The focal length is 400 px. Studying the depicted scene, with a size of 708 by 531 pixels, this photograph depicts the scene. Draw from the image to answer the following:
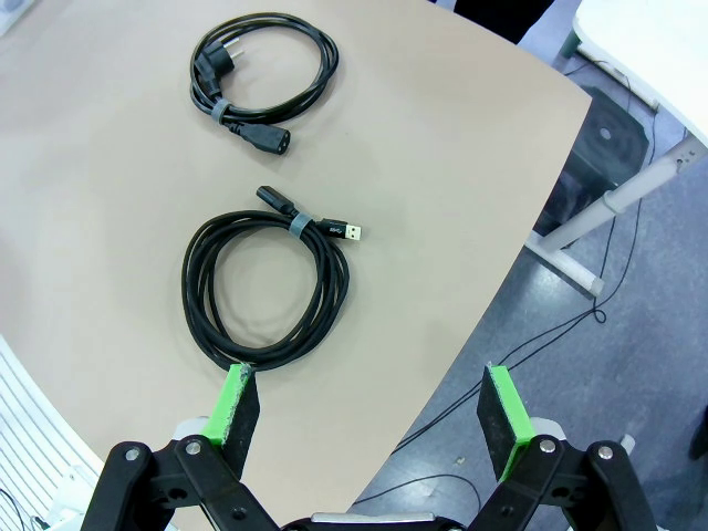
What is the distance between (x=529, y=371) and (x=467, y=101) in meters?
1.038

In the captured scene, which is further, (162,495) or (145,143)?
(145,143)

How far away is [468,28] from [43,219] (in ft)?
1.706

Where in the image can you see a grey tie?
[300,224]

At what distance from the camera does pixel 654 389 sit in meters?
1.115

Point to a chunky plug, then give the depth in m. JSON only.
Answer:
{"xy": [218, 60], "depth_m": 0.341}

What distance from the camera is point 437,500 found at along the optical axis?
111.2cm

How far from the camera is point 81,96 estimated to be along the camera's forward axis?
14.75 inches

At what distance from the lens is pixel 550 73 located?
360 mm

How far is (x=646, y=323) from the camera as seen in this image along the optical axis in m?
1.163

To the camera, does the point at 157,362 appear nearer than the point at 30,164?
Yes

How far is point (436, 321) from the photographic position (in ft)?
1.040

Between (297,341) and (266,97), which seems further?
(266,97)

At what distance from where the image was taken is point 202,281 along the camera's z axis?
1.031ft

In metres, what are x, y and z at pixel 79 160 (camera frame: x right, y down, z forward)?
(-0.308, -0.126, 0.357)

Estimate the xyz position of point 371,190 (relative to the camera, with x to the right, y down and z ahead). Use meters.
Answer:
(0.013, -0.072, 0.339)

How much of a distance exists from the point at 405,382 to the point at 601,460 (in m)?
0.232

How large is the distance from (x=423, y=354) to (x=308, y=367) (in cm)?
9.3

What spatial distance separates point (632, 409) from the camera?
1109 mm
